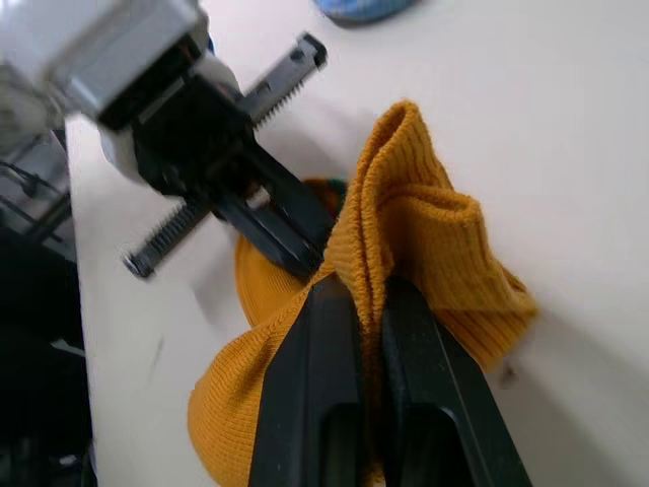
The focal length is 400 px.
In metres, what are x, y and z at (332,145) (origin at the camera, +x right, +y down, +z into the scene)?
(0.005, -0.050, 0.210)

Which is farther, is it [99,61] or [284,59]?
[284,59]

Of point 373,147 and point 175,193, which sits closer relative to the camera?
point 373,147

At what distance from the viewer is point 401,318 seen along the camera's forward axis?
67mm

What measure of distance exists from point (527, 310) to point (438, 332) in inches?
2.59

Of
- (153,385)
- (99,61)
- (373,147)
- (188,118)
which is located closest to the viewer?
(373,147)

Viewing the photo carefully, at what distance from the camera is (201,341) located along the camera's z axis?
0.614ft

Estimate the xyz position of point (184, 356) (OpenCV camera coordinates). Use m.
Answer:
(-0.066, 0.055, 0.187)

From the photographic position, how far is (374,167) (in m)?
0.076

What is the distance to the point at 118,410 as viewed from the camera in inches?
7.49

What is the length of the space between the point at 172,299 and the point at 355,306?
0.533 ft

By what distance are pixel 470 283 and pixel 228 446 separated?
0.069 metres

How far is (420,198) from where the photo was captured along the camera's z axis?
80 mm

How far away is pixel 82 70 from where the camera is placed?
0.342ft

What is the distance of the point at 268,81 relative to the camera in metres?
0.158

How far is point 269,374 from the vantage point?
6.3 centimetres

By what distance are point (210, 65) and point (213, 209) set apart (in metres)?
0.058

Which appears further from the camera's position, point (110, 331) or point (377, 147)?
point (110, 331)

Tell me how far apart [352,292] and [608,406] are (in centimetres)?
9.9

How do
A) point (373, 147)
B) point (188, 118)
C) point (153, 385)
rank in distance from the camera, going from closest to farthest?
1. point (373, 147)
2. point (188, 118)
3. point (153, 385)

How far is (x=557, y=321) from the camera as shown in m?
0.130

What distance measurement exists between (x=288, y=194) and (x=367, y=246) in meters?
0.087

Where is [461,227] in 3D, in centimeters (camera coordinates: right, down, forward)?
(2.5, -0.2, 7.3)
